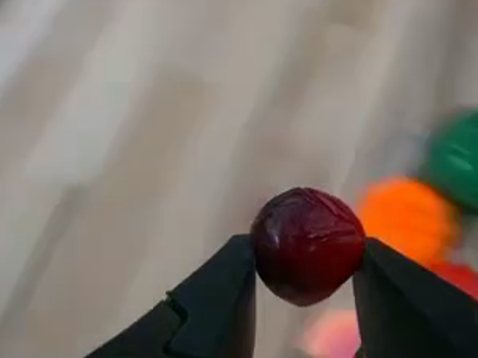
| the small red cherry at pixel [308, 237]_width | 22 millimeters |
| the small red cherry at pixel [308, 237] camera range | 95 millimeters |
